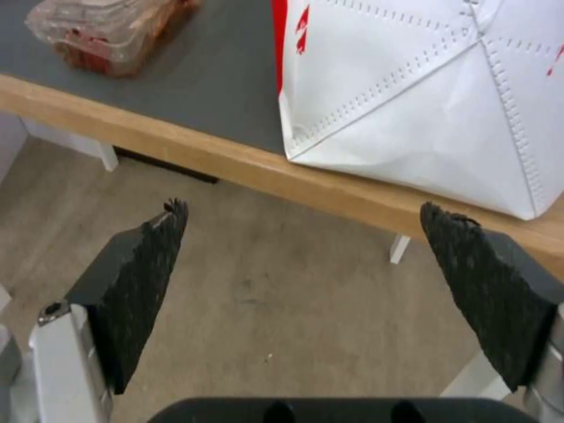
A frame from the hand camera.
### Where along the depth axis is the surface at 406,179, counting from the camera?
Approx. 21.9 cm

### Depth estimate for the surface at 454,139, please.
Approx. 19.3 cm

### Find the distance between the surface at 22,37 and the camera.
Approx. 31.3 cm

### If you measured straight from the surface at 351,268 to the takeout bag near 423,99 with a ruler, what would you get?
Approx. 106.9 cm

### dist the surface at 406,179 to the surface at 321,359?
Approx. 91.2 cm

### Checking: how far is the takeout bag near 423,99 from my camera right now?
Approx. 18.5 cm

